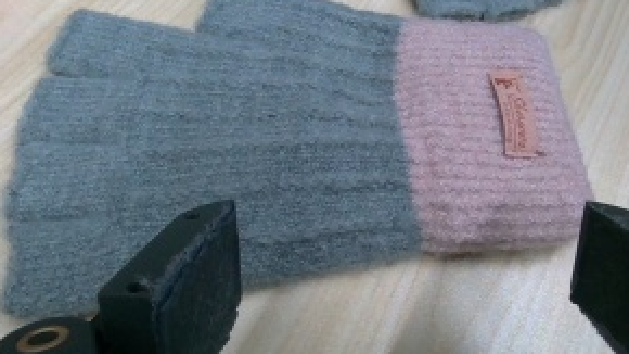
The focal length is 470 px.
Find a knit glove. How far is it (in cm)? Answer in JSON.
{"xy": [313, 111], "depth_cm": 14.8}
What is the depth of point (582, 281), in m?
0.095
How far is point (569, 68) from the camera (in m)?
0.183
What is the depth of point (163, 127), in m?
0.140
